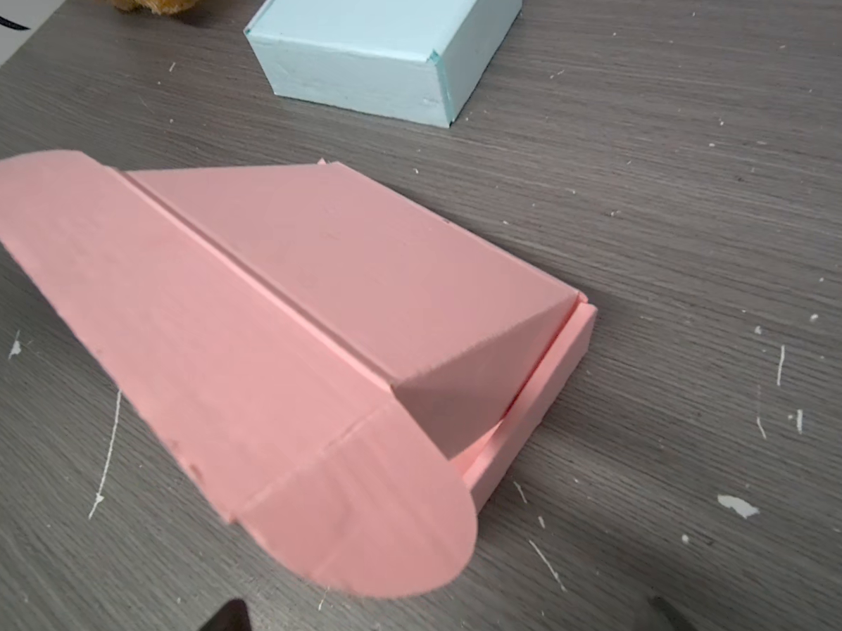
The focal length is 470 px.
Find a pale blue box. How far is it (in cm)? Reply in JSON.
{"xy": [380, 26], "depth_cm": 27.6}
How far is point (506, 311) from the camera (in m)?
0.152
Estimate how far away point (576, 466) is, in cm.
19.2
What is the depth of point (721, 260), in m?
0.212
